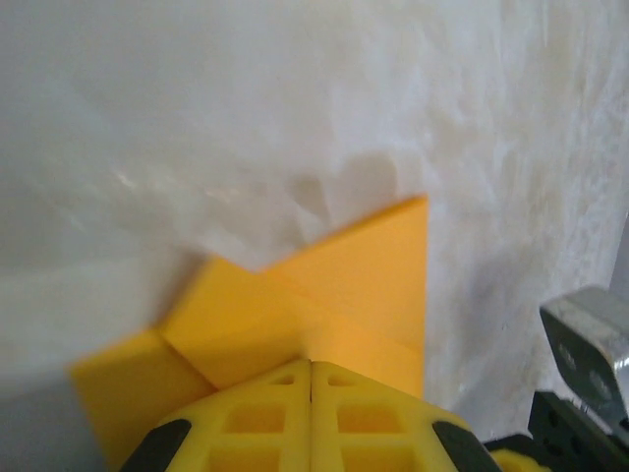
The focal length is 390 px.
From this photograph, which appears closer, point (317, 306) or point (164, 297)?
point (164, 297)

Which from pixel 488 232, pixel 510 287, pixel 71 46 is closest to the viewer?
pixel 71 46

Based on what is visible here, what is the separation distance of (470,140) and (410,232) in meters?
0.047

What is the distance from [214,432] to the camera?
0.061 meters

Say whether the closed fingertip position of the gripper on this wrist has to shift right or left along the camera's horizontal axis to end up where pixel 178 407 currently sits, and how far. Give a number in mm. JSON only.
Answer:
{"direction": "left", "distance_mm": 25}

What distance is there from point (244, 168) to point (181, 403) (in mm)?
46

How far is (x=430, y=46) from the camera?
0.108m

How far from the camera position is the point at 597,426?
6.61 inches

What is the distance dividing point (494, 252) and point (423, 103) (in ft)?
0.313

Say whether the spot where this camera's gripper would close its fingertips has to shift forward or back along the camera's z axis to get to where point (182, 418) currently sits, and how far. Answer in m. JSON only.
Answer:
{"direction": "back", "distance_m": 0.030}

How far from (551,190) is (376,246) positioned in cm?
17.5

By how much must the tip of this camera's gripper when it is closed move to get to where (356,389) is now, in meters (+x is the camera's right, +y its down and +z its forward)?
(0.009, -0.005, -0.019)

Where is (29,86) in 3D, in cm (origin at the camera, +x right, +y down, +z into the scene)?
(-3.5, -1.9, 4.8)

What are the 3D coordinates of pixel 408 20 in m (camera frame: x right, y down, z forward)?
(0.026, -0.057, 0.099)

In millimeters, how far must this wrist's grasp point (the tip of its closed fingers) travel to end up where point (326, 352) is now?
9

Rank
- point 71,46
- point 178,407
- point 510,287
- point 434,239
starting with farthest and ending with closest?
point 510,287 > point 434,239 > point 178,407 > point 71,46

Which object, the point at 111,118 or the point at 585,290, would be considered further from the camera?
the point at 585,290

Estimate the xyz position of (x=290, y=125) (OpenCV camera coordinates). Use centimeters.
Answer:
(-0.4, -2.3, 7.8)

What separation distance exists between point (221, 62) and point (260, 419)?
64 mm

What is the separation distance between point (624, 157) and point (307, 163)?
18.31 inches

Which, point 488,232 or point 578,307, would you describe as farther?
point 488,232

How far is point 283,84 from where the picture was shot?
7.5 cm

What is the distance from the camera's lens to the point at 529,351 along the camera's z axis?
0.261 m

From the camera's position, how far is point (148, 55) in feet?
0.187

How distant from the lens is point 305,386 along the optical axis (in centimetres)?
7.6

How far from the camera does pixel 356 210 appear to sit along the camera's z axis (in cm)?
9.9

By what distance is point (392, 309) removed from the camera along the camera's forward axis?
0.387 ft
